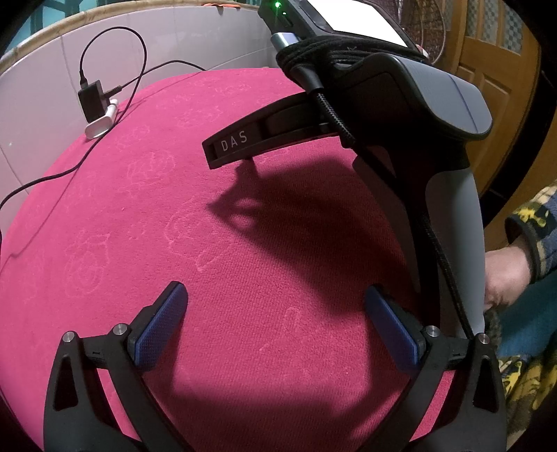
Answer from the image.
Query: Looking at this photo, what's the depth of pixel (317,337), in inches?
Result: About 3.9 in
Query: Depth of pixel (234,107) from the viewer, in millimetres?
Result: About 250 mm
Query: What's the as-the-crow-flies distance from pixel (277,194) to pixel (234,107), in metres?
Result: About 0.176 m
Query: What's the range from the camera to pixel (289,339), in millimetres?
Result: About 98 mm
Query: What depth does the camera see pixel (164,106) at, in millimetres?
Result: About 279 mm
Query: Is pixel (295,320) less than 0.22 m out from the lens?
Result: Yep
